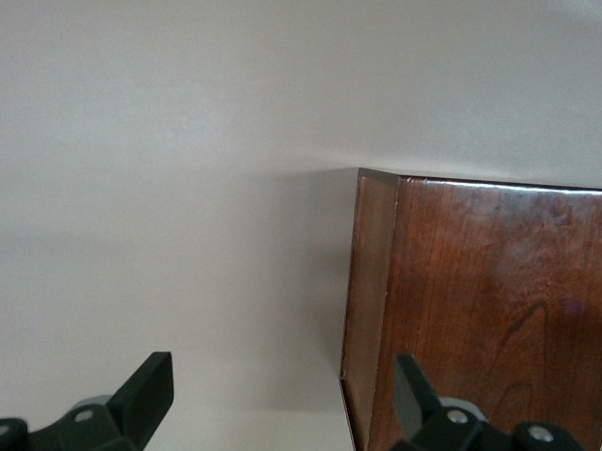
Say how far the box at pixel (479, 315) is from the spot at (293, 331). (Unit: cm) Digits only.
30

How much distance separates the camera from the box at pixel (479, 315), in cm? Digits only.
37

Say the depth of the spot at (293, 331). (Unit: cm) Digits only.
59

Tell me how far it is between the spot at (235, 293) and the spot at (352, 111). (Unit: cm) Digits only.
32

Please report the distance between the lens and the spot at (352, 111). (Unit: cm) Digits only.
53

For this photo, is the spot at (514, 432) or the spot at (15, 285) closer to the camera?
spot at (514, 432)

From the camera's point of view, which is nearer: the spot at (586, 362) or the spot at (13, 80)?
spot at (586, 362)

